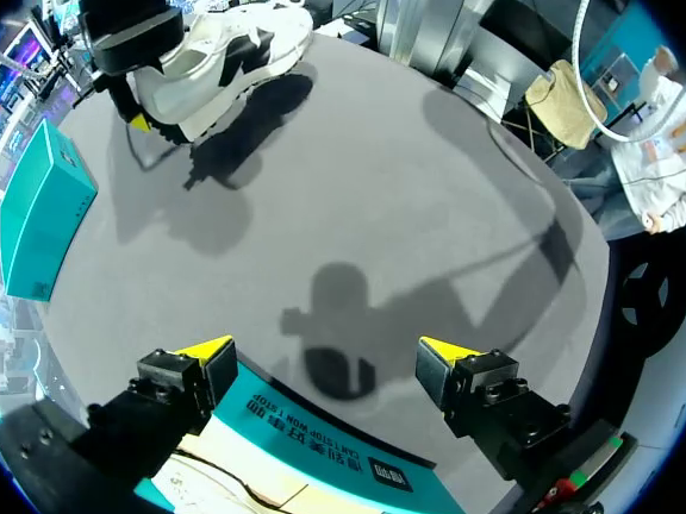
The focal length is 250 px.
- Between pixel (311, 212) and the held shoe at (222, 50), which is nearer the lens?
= held shoe at (222, 50)
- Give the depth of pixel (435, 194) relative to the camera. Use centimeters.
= 35.2
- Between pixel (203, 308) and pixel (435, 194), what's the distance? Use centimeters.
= 36.8
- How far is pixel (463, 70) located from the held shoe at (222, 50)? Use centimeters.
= 99.9
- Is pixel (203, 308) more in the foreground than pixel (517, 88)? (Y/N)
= Y
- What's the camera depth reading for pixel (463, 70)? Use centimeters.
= 73.8
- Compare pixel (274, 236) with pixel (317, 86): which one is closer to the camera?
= pixel (274, 236)
